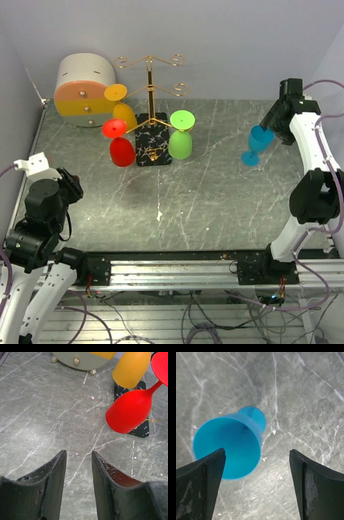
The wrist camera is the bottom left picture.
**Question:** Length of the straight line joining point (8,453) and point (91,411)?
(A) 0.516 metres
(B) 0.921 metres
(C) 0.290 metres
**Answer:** (C)

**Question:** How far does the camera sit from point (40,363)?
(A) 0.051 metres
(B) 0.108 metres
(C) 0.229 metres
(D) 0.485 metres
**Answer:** (D)

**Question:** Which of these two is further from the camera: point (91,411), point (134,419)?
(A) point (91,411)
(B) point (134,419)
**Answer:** (A)

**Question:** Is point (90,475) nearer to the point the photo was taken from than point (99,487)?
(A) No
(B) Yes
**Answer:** (A)

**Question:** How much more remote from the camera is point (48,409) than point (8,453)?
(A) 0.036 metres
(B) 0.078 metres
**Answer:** (B)

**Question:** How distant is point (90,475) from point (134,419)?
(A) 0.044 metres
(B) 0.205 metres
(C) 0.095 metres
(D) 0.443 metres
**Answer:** (B)

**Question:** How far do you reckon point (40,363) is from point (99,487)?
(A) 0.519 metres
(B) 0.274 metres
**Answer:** (A)

